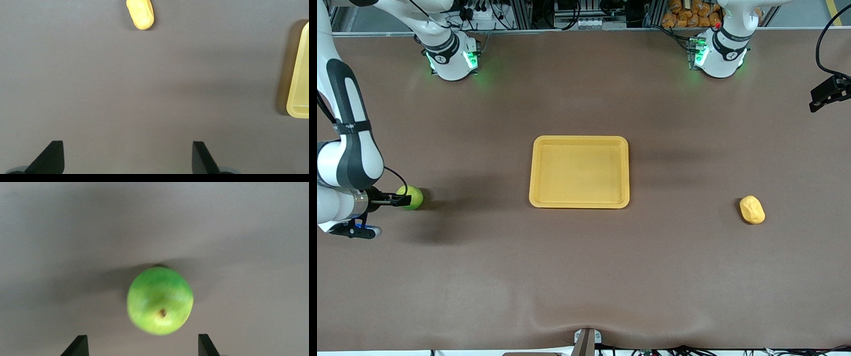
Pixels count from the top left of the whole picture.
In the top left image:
Before approaching the yellow potato seen at <141, 9>, the arm must first move 8 mm to the right and 176 mm up.
The forward distance from the fingertips along the gripper's pointing direction to the yellow potato seen at <141, 9> is 352 mm.
